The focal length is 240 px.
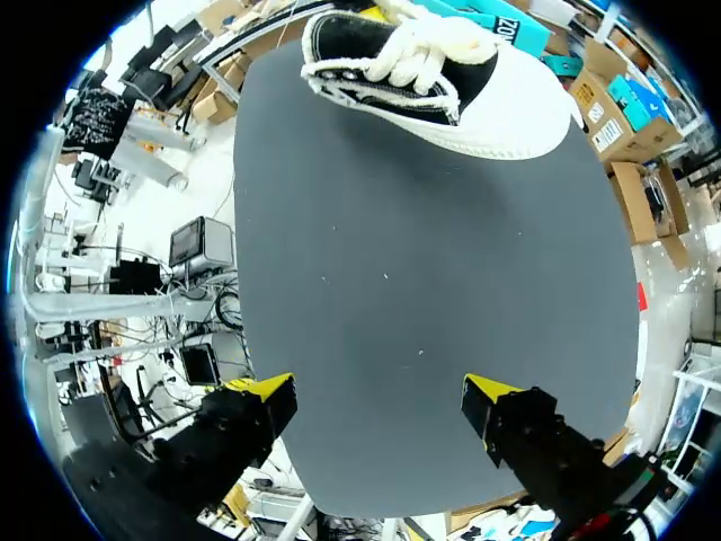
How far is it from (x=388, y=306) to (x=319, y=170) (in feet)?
0.726

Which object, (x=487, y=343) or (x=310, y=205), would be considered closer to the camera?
(x=487, y=343)

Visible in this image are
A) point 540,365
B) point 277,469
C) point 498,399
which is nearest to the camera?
point 498,399

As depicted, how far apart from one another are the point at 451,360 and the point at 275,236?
0.297 m

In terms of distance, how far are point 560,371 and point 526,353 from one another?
79 mm

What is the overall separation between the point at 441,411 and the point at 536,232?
28.1 centimetres

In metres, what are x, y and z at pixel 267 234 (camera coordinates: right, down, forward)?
(-0.162, -0.080, 0.321)

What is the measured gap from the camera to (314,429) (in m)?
0.302

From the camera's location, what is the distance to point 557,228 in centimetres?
26.7

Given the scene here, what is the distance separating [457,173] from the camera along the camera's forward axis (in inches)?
11.36

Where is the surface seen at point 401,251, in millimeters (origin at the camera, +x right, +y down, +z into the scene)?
(32, -46, 294)

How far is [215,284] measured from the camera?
1004 millimetres

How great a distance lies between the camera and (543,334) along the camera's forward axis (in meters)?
0.266

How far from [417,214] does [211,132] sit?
2.145m

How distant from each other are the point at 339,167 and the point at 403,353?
0.273 meters

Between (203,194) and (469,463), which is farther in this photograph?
(203,194)

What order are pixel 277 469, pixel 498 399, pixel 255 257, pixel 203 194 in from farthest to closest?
1. pixel 203 194
2. pixel 277 469
3. pixel 255 257
4. pixel 498 399

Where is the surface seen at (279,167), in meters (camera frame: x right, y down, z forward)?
(-0.155, -0.196, 0.325)

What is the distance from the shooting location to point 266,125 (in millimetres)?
336

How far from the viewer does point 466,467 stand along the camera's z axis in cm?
27.1

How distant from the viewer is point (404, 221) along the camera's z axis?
0.295m

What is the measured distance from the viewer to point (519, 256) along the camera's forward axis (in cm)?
27.4
